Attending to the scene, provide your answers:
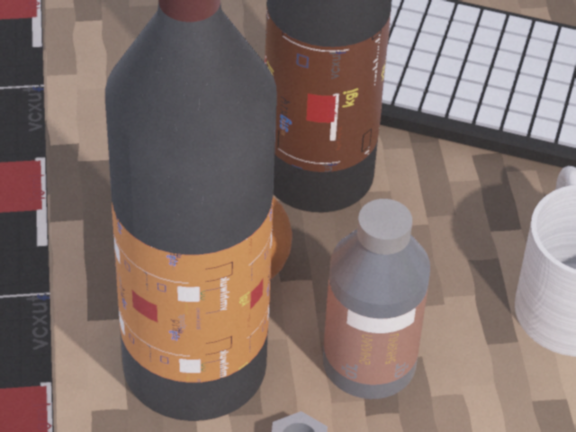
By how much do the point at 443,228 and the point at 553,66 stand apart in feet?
0.529

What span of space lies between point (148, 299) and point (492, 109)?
34.0cm

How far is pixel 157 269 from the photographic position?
0.940 metres

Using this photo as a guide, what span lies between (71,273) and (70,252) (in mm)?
17

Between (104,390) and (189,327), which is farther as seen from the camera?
(104,390)

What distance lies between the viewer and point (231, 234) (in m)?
0.923

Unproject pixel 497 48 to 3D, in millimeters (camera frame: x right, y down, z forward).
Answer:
(148, -119, 1242)

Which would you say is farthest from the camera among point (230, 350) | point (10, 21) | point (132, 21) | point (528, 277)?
point (10, 21)

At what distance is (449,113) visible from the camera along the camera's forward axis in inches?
46.99

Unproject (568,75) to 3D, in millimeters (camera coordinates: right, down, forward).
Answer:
(195, -98, 1222)

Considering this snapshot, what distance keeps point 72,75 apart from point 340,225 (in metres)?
0.229

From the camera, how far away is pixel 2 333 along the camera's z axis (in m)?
2.063

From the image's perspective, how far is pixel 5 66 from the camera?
235.6 cm

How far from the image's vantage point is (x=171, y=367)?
100.5 centimetres

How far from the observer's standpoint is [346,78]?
41.86 inches

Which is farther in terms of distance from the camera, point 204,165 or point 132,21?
point 132,21

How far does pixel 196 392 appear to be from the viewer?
1021 mm
